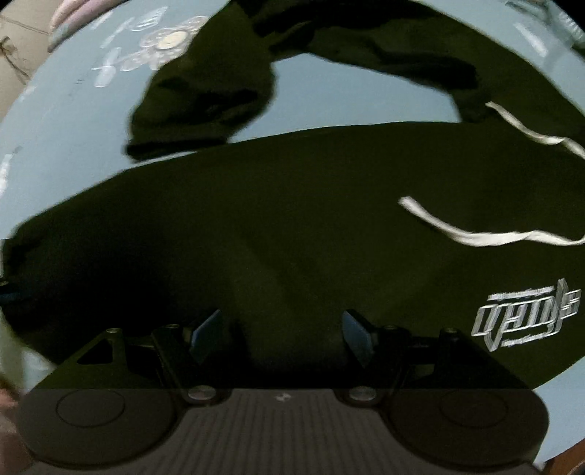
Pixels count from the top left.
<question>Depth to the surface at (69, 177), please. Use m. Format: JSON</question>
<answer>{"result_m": 0.243}</answer>
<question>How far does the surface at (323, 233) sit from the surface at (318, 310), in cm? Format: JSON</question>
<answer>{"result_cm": 5.2}</answer>
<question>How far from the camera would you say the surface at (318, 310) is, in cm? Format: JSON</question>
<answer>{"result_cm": 17.0}</answer>
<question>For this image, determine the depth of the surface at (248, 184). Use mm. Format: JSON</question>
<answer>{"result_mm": 195}</answer>
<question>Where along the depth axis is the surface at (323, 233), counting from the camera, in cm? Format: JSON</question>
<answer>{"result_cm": 18.2}</answer>
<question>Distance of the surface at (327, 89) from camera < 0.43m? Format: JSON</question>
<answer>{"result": true}</answer>
